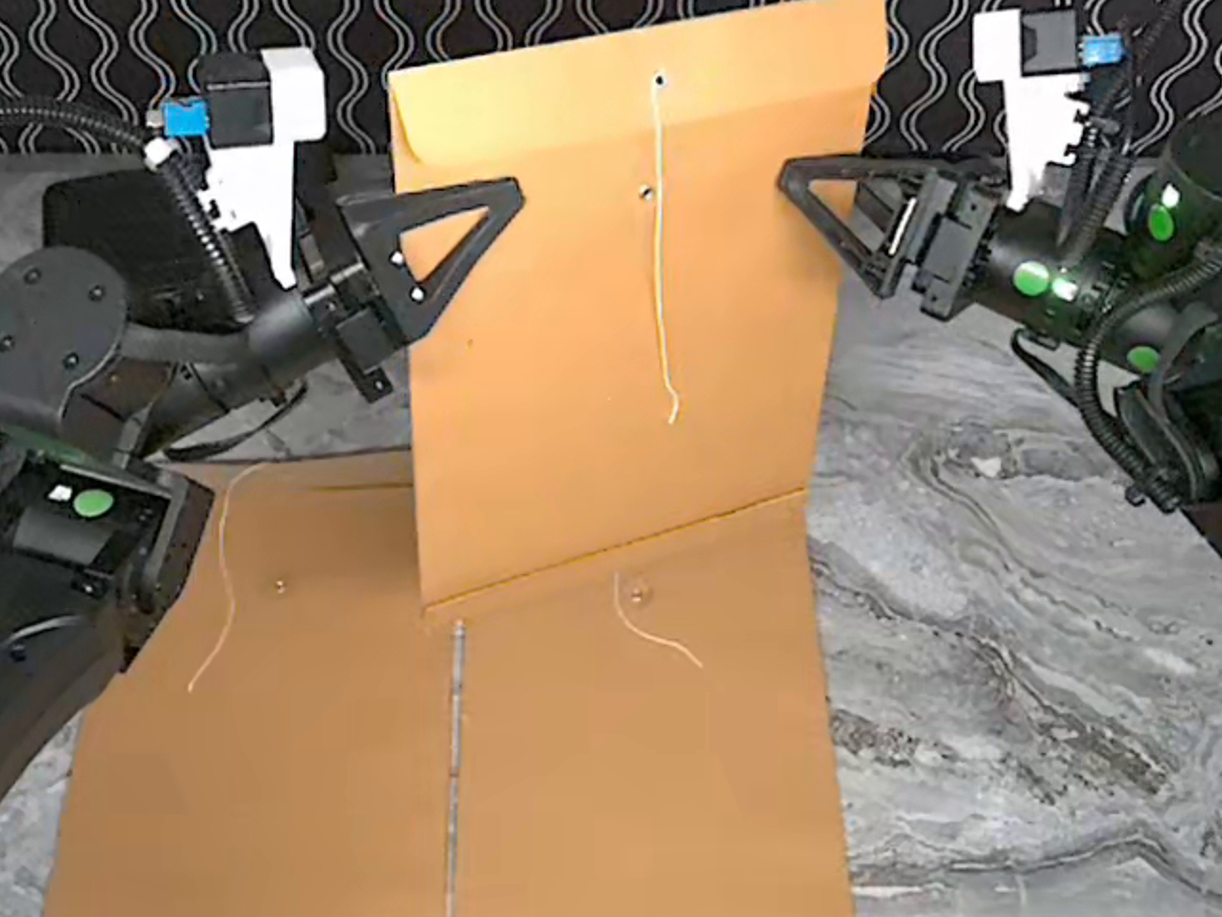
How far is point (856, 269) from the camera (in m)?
0.654
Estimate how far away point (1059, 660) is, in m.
0.944
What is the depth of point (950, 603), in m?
0.968
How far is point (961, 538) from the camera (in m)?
1.003
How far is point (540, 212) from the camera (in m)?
0.634
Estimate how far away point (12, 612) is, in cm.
53.3
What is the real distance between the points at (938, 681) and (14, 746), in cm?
62.2
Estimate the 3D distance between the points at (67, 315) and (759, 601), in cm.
57.5
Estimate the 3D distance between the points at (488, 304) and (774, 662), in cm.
41.1
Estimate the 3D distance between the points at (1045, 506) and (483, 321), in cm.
55.1
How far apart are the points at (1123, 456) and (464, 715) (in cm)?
47.5
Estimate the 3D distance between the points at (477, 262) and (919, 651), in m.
0.494
